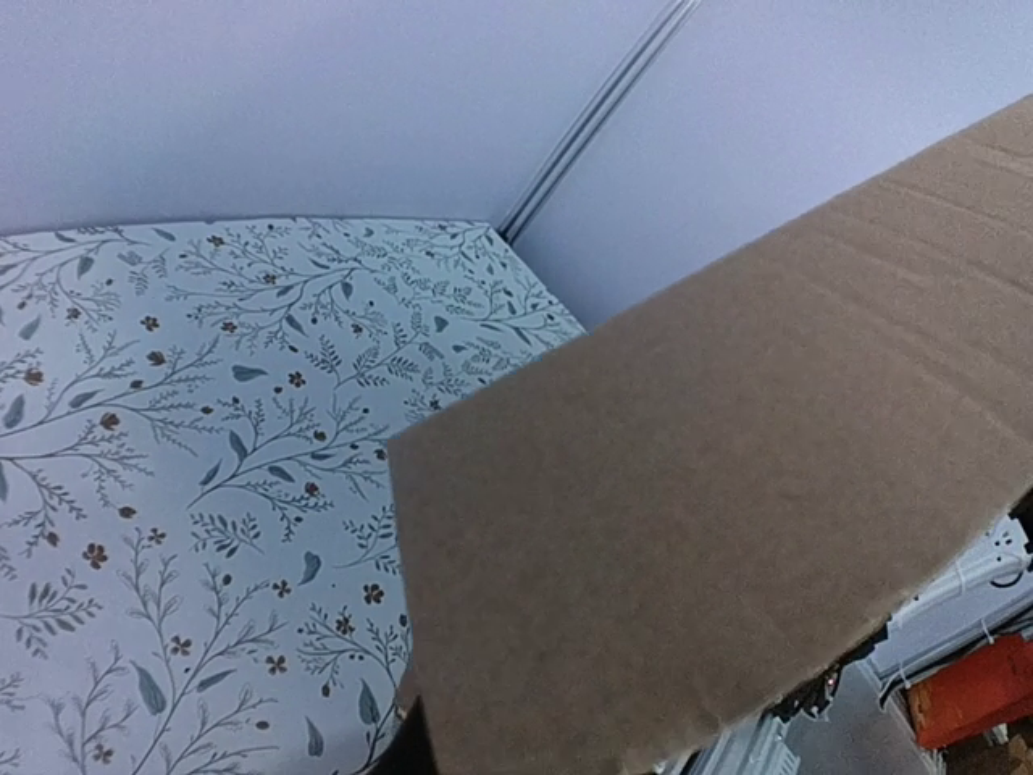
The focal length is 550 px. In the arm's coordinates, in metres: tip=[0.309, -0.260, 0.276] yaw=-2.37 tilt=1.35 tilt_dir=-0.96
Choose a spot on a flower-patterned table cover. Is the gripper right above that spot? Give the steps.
Flower-patterned table cover: pixel (210, 380)
Going straight down, the gripper lands at: (251, 769)
Error right in the image ≈ -0.116 m
Error up in the image ≈ 0.273 m
Image right, in the arm's axes = (cos(yaw), sin(yaw)) = (cos(-2.37), sin(-2.37)) = (-0.717, -0.697)
Image up, in the arm's axes = (-sin(yaw), cos(yaw)) = (0.697, -0.717)
Move = error right × image right + error up × image up = -0.116 × (-0.717, -0.697) + 0.273 × (0.697, -0.717) = (0.273, -0.115) m
Target = tip + move = (0.309, -0.260) + (0.273, -0.115) = (0.582, -0.375) m
Length of the move = √(0.273² + (-0.115)²) = 0.296 m
Lined up (within 0.02 m)? 0.296 ≥ 0.02, so no
